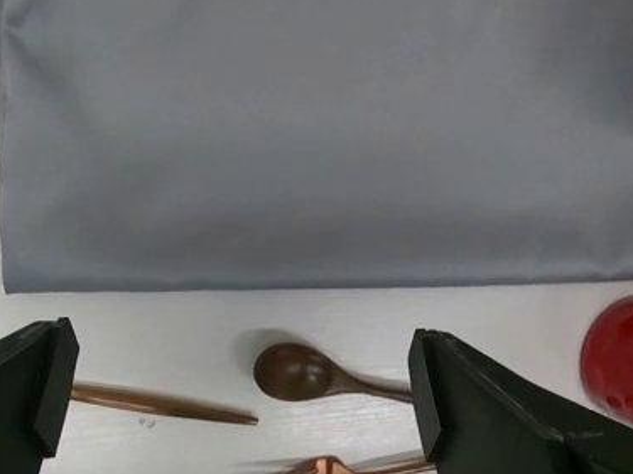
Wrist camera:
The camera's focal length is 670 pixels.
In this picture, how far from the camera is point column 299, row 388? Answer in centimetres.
35.7 cm
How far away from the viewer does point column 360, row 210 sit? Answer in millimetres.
367 mm
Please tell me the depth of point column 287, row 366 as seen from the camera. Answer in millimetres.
353 mm
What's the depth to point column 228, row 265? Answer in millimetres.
345 mm
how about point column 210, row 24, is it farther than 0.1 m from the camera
yes
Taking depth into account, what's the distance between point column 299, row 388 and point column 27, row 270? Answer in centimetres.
15.3 cm
